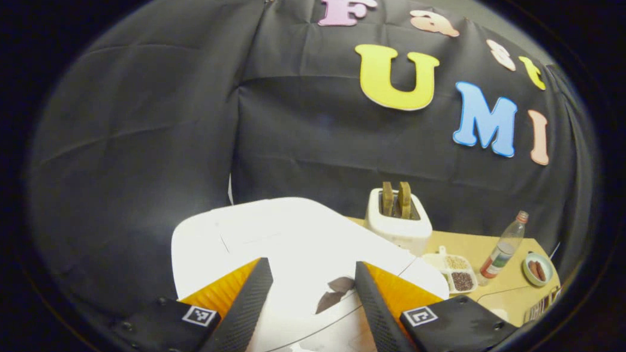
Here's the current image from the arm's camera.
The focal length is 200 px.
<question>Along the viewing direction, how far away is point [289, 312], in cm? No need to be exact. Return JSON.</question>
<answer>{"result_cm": 11}</answer>
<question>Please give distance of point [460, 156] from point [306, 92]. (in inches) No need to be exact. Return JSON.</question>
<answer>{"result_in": 27}</answer>
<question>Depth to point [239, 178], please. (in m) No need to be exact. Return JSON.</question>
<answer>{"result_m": 0.90}</answer>
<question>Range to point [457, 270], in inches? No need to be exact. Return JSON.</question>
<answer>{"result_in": 13}</answer>
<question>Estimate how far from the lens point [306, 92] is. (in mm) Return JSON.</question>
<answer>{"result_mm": 707}</answer>
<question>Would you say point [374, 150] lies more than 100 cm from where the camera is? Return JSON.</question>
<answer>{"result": false}</answer>
